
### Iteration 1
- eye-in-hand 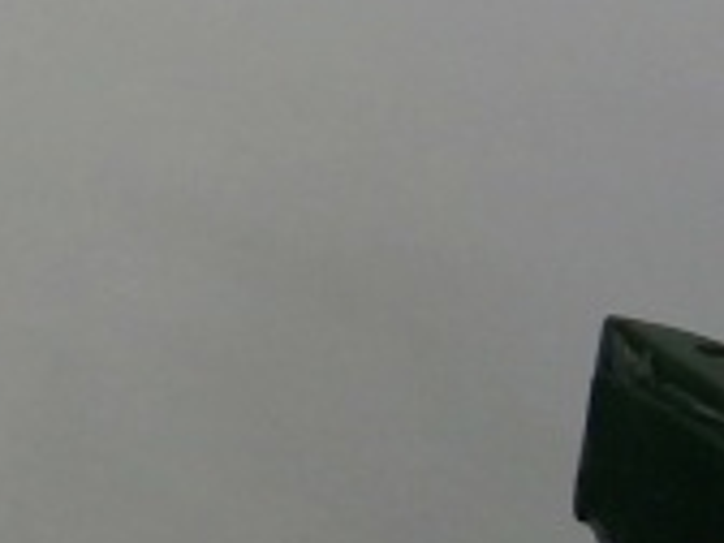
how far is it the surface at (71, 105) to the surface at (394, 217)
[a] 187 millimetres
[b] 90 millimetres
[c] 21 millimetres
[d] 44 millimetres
[b]
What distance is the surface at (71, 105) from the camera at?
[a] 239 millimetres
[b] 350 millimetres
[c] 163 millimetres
[a]

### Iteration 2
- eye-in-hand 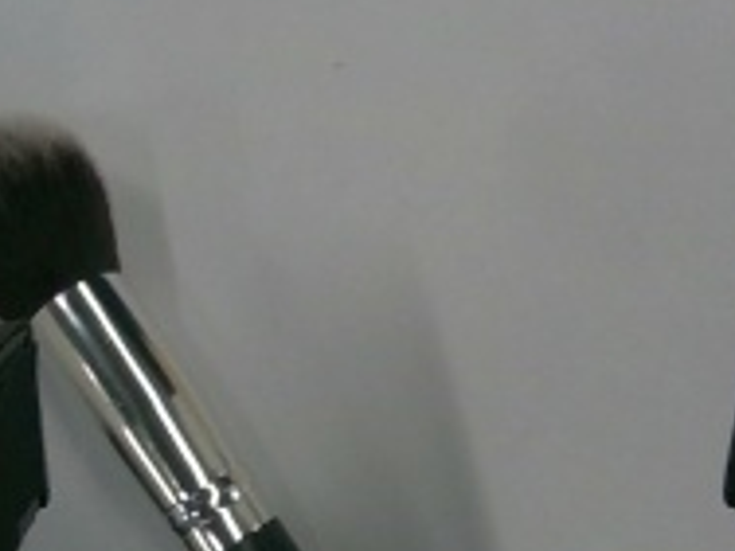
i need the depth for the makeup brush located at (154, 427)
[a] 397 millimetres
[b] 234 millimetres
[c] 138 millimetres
[c]

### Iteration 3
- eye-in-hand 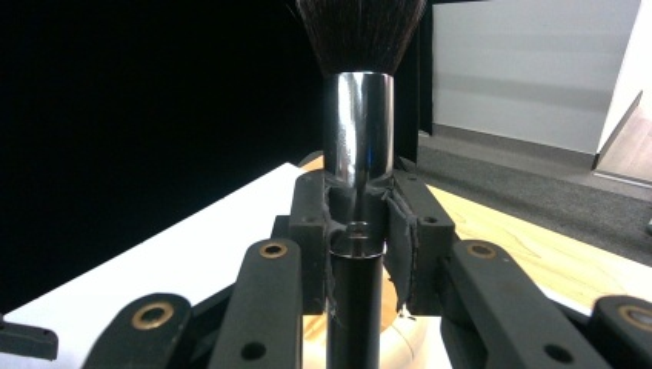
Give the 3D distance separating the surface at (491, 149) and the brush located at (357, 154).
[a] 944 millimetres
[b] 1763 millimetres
[b]

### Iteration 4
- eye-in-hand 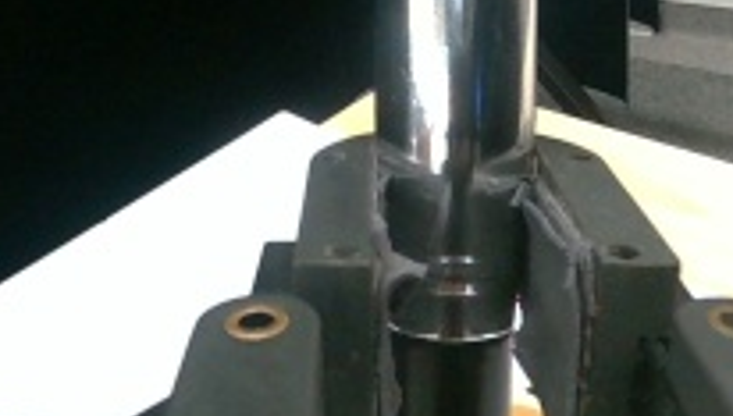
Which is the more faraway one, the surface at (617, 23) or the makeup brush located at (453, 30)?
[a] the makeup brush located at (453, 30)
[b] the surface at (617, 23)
[b]
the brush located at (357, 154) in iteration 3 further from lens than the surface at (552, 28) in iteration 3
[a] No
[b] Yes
[a]
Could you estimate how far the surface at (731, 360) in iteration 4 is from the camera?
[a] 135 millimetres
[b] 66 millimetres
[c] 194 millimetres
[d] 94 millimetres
[b]
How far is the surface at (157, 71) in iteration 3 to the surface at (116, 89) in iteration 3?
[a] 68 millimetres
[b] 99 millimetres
[b]
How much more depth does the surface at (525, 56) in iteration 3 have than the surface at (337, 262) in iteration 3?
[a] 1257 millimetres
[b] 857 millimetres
[a]
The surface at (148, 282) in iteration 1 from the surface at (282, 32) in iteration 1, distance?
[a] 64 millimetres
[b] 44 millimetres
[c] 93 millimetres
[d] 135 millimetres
[c]
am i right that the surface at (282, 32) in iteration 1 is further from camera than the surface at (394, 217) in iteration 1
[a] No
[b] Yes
[b]
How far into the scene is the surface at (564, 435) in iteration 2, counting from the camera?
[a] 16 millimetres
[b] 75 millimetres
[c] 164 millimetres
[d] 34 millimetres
[c]
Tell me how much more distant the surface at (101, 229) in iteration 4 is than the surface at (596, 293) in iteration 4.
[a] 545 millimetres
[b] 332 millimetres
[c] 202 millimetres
[b]
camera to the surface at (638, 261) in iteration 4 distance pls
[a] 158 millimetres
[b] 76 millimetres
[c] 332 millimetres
[b]
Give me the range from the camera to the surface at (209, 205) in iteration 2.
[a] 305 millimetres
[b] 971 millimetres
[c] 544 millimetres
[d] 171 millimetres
[d]
